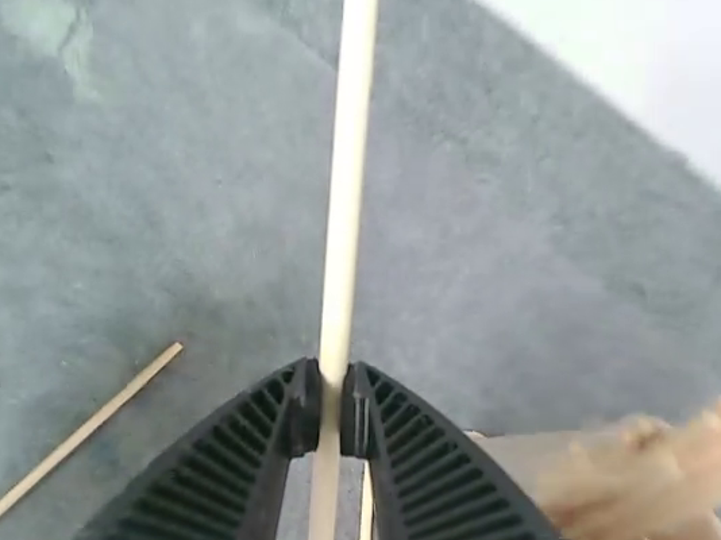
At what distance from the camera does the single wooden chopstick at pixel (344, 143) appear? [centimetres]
12.3 centimetres
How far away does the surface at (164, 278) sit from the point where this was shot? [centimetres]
32.4 centimetres
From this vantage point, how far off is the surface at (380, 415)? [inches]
4.5 inches
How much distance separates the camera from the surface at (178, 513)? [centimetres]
8.6 centimetres
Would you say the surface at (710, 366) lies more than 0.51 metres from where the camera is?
No
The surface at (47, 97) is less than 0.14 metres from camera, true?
No
